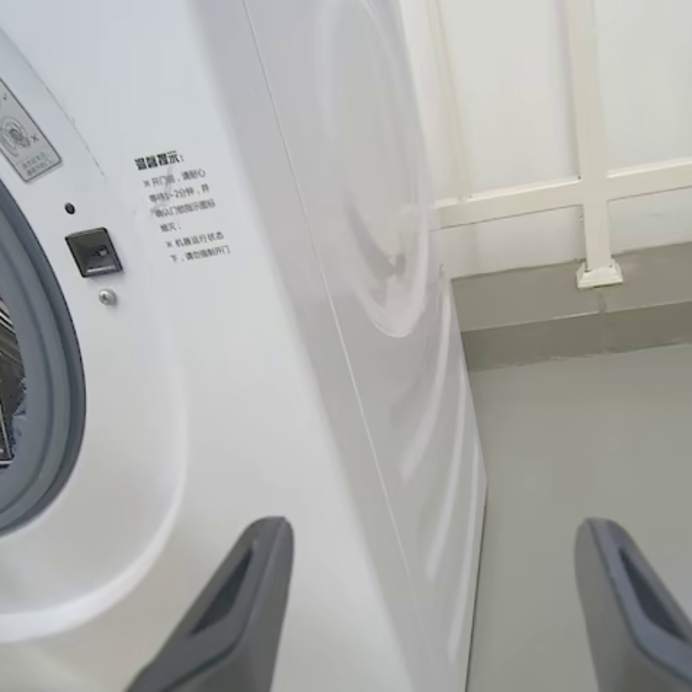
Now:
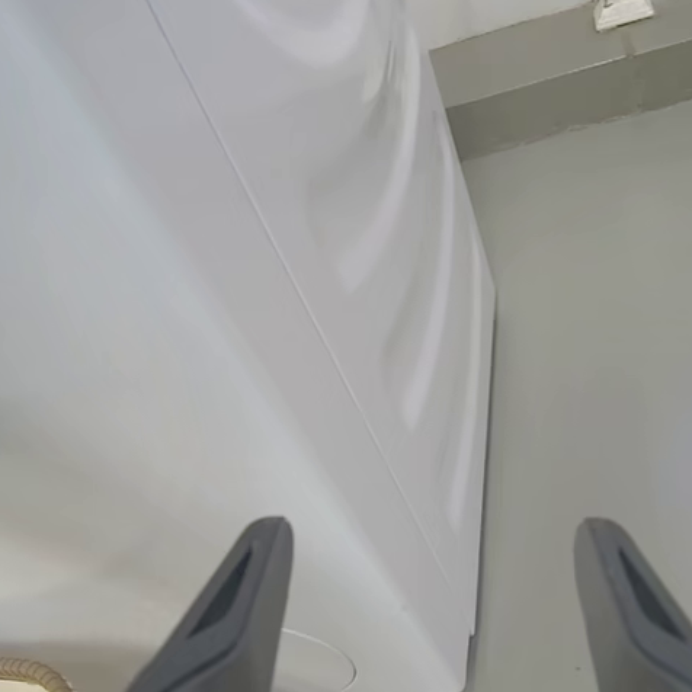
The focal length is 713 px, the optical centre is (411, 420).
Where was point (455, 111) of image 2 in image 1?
[468, 334]
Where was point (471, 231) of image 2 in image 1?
[474, 435]
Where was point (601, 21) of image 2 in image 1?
[581, 281]
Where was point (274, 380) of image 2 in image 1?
[364, 532]
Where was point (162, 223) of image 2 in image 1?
[328, 436]
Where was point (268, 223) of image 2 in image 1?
[370, 435]
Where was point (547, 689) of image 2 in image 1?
out of view
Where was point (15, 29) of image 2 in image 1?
[286, 340]
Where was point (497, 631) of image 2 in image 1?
out of view
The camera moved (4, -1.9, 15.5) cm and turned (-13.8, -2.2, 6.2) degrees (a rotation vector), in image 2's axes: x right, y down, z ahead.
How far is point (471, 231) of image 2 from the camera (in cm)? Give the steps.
Same point in image 1: (474, 435)
Lens distortion: small
Corrected for the turn = (474, 435) rotated by (13.8, 2.2, -6.2) degrees = (496, 252)
Parallax in x = 496 − 471 = 25 px
Pixels from centre = 496 − 411 = 85 px
Depth = (focal length × move right − pixels from centre × move ahead) ÷ parallax = (713 × 4 − 85 × 15.5) ÷ 25 = (2852 − 1317.5) ÷ 25 = 1534.5 ÷ 25 = 61.4 cm
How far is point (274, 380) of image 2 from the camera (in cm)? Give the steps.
Same point in image 1: (364, 532)
Lens distortion: small
Corrected for the turn = (364, 532) rotated by (13.8, 2.2, -6.2) degrees = (395, 362)
Parallax in x = 395 − 274 = 121 px
Pixels from centre = 395 − 411 = -16 px
Depth = (focal length × move right − pixels from centre × move ahead) ÷ parallax = (713 × 4 − (-16) × 15.5) ÷ 121 = (2852 − (-248)) ÷ 121 = 3100 ÷ 121 = 25.6 cm
